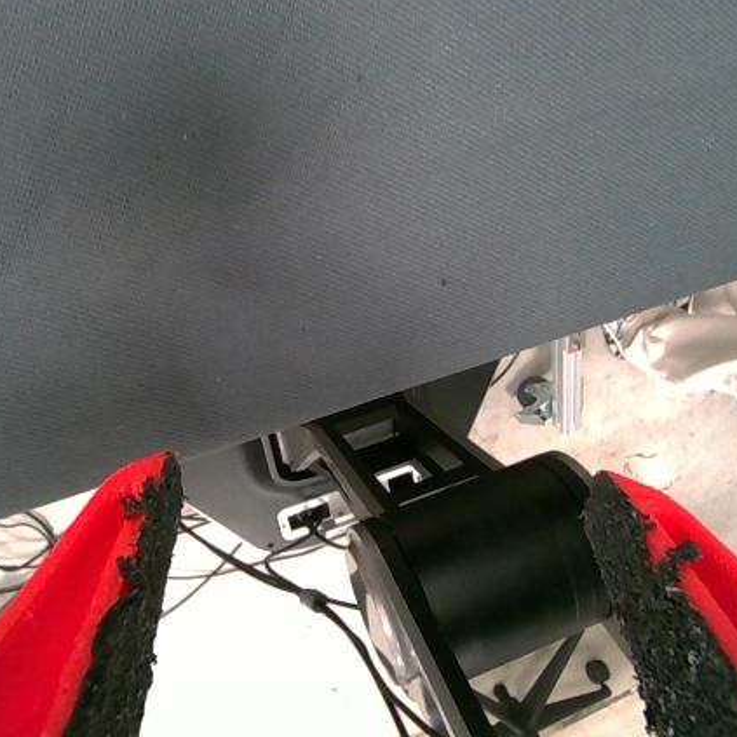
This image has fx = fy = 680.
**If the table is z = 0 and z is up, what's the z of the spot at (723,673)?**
10.9 centimetres.

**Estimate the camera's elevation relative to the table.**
13.8 centimetres.

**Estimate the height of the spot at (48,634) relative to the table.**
8.7 centimetres.

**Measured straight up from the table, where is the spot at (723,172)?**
0.0 centimetres.

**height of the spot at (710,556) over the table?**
9.8 centimetres.

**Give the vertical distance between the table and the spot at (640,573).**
9.3 centimetres.

